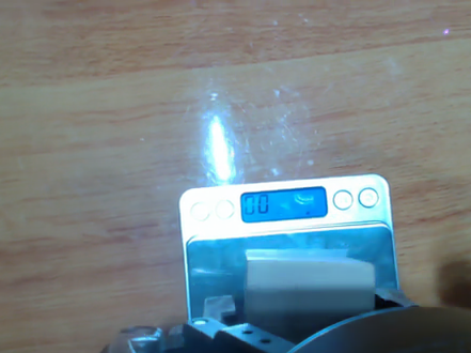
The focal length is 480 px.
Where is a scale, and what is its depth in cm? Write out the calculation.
Location: (305, 216)
Edges: (184, 257), (393, 240)
Span in pixels = sqrt((393 - 184)^2 + (257 - 240)^2) = 210 px
Actual span ≈ 10.9 cm
Distance from the camera = focal length * actual span / span in pixels = 480 * 10.9 / 210 = 24.9 cm
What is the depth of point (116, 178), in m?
0.268
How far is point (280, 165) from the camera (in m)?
0.267
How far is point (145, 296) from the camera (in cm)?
26.3
